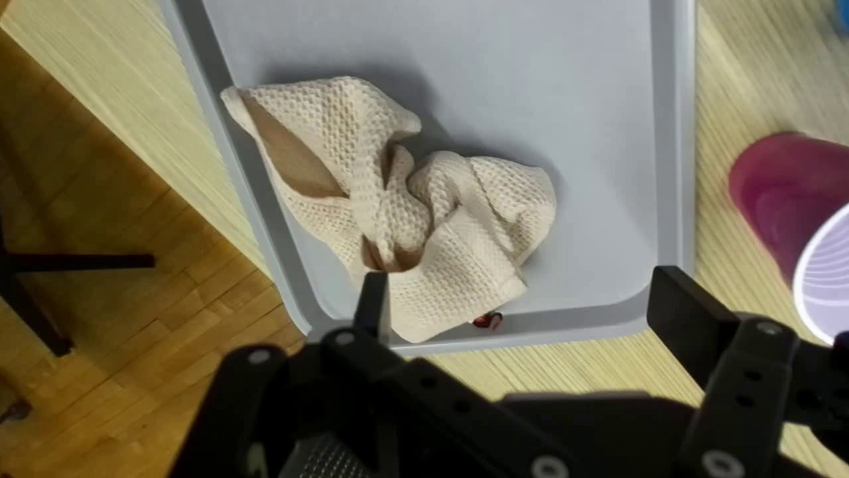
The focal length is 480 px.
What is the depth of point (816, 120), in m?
0.29
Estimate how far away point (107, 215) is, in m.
1.30
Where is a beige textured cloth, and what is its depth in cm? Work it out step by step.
Pixel: (443, 223)
Endpoints: (318, 80), (512, 299)
Span in the image = √((512 - 318)² + (299 - 80)²) = 293 px
Real span ≈ 18.9 cm
Distance from the camera = focal length · real span / span in the image = 480 · 18.9 / 293 = 31.0 cm
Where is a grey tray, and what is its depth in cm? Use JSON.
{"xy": [546, 83], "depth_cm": 30.3}
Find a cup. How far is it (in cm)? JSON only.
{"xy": [788, 178], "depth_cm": 25.2}
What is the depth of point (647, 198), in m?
0.33
